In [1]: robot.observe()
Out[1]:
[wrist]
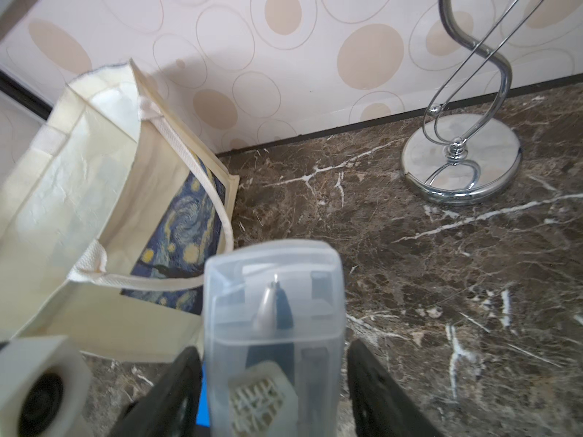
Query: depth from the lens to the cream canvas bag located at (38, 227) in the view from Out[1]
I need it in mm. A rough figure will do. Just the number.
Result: 326
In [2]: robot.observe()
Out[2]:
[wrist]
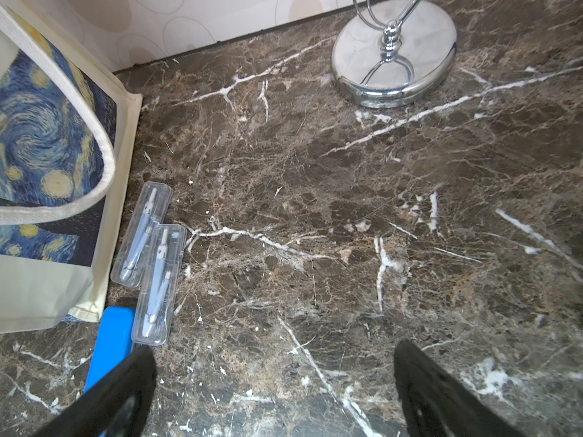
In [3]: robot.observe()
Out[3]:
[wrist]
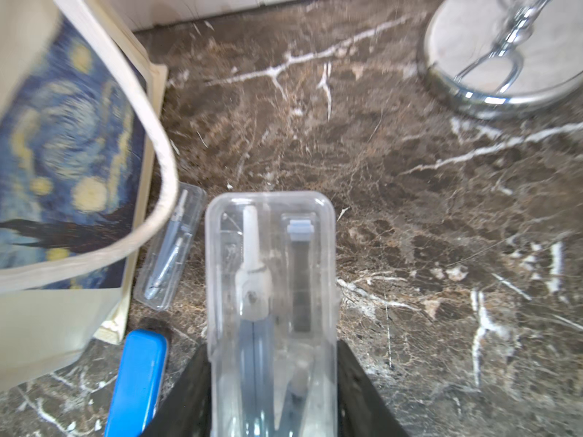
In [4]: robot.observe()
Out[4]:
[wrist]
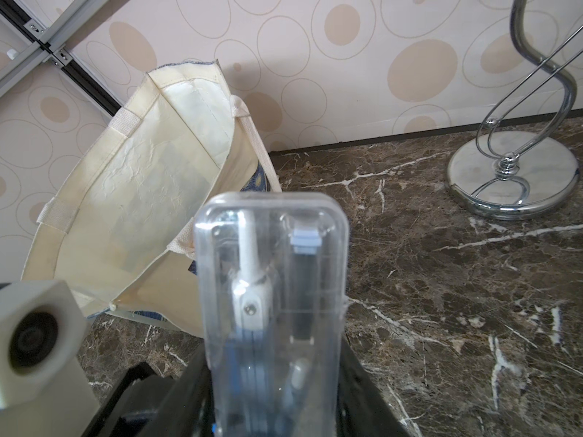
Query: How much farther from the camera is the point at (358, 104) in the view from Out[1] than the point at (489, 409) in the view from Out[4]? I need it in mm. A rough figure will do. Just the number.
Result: 215
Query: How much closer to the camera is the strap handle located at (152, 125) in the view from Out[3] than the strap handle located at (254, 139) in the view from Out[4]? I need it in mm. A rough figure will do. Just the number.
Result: 138
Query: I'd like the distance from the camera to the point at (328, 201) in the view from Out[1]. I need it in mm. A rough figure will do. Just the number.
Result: 446
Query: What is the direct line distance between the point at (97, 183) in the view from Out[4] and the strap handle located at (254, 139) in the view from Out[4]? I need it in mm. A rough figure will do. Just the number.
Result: 268
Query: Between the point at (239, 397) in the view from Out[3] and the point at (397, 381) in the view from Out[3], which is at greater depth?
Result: point at (397, 381) in the view from Out[3]
